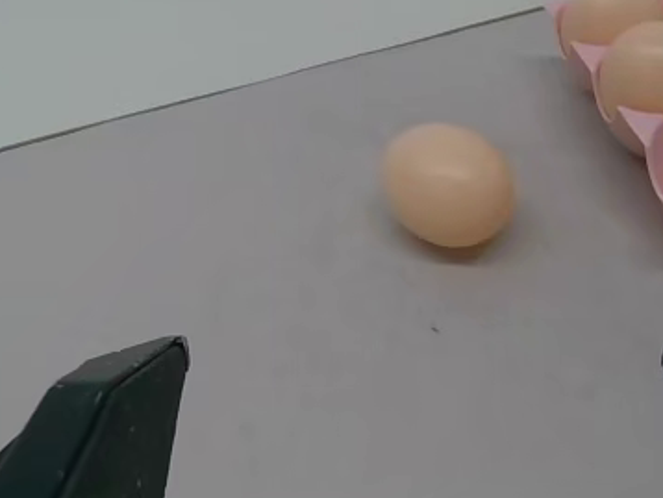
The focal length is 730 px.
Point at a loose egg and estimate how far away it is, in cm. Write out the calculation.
Position in the image: (450, 187)
Edges: (384, 186), (513, 186)
Size in pixels = 513 - 384 = 129 px
Physical size ≈ 4.2 cm
Depth = focal length × physical size / size in pixels = 730 × 4.2 / 129 = 23.8 cm
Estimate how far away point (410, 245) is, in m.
0.252
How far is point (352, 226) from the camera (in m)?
0.261
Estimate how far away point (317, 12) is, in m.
0.371
